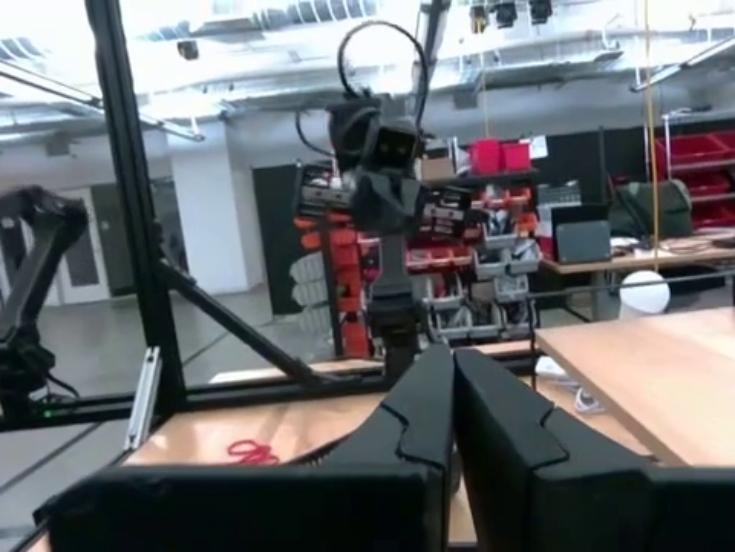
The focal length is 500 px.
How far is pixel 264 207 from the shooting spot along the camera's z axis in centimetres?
468.3

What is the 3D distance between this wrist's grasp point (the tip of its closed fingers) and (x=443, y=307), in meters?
2.283

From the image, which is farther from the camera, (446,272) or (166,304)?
(446,272)

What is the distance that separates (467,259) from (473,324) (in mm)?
315

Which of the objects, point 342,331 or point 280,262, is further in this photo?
point 280,262

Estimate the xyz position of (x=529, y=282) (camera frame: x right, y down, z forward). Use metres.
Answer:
(0.779, 0.033, 2.329)

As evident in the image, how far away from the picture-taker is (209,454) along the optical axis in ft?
2.054

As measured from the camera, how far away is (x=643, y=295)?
598 mm

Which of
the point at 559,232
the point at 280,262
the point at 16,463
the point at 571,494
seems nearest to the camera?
the point at 571,494

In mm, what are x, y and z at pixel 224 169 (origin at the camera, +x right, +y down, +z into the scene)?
(-1423, -1065, 5053)

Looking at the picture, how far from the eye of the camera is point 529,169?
2269mm

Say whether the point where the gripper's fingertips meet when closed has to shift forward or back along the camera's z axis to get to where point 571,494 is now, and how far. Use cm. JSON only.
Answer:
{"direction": "back", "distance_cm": 6.3}

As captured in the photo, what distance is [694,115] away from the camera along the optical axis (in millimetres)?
4420

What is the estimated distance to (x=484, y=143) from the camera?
227.7 centimetres

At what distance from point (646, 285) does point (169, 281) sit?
0.668 m

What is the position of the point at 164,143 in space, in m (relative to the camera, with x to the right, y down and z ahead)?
(-2.033, -1.334, 5.112)

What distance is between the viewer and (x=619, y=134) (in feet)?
14.917

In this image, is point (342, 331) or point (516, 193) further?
point (342, 331)

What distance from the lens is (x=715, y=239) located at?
2.380 metres

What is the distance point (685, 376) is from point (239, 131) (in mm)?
5125

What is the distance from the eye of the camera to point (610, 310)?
2668 mm

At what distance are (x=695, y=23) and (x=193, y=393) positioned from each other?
5197mm

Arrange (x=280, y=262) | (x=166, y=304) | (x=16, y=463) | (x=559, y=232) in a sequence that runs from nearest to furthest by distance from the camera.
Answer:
(x=166, y=304), (x=559, y=232), (x=16, y=463), (x=280, y=262)

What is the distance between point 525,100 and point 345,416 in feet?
15.170

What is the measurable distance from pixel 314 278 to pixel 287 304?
5.929 feet

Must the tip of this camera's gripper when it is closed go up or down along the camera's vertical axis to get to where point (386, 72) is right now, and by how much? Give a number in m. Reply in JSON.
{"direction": "up", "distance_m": 1.920}

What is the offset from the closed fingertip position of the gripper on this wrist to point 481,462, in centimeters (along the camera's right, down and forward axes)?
(0.0, 1.0, -3.3)
